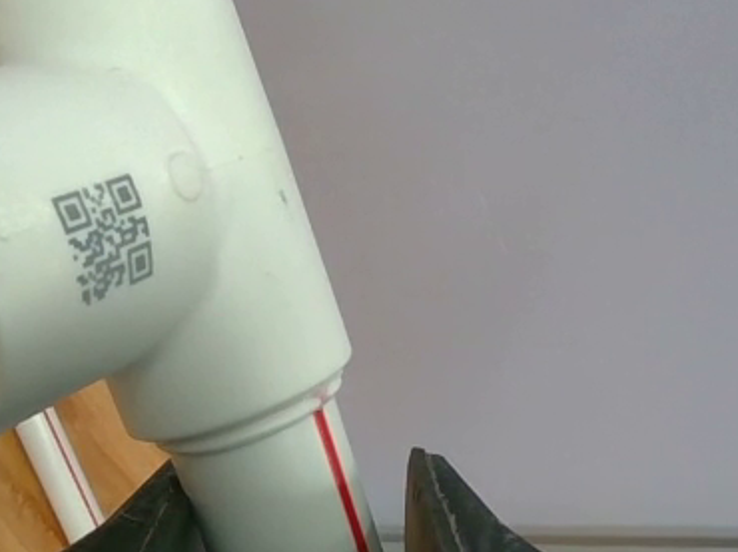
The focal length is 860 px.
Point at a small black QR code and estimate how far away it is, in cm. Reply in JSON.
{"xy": [100, 210], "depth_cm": 8.8}
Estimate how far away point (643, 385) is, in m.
0.548
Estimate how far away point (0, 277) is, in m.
0.080
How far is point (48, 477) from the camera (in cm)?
52.2
